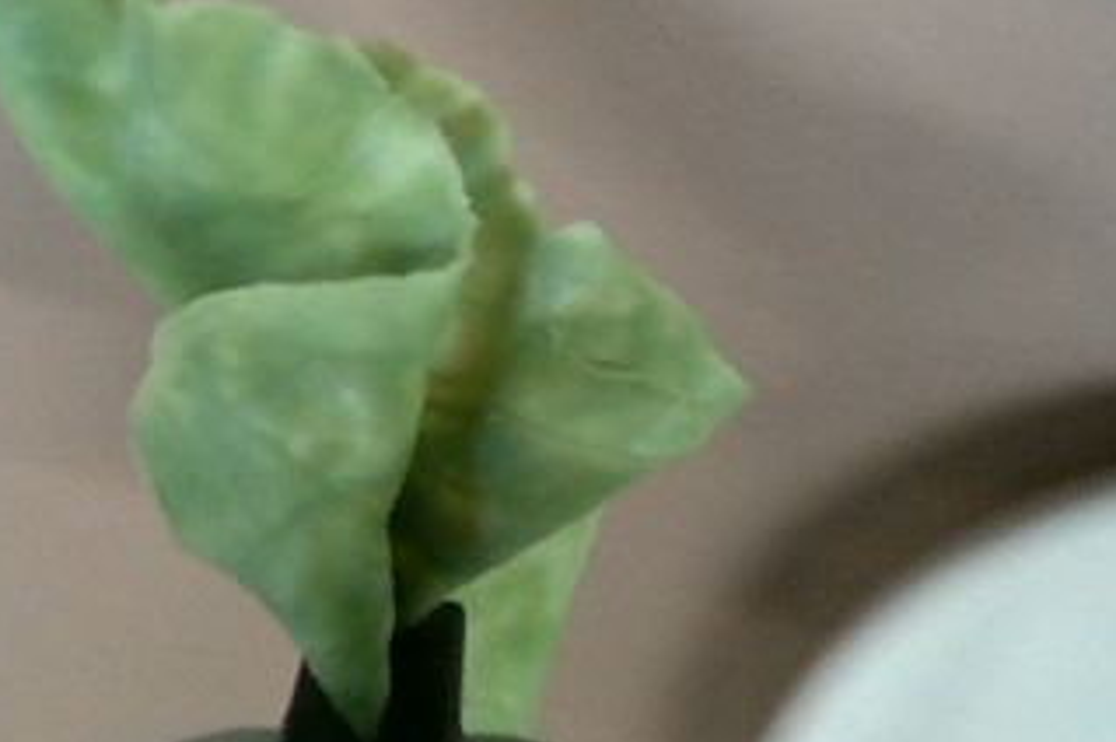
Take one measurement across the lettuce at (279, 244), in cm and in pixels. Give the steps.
True size ≈ 4.3 cm
Endpoints: (145, 375), (452, 78)
Size in the image = √((452 - 145)² + (375 - 78)²) = 427 px
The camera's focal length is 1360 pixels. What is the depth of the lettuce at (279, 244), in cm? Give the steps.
Depth = focal length × true size / size in the image = 1360 × 4.3 / 427 = 13.7 cm
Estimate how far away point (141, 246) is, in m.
0.13
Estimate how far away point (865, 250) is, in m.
0.24
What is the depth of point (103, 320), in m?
0.26
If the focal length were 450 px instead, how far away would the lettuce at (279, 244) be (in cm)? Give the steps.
Depth = focal length × true size / size in the image = 450 × 4.3 / 427 = 4.5 cm
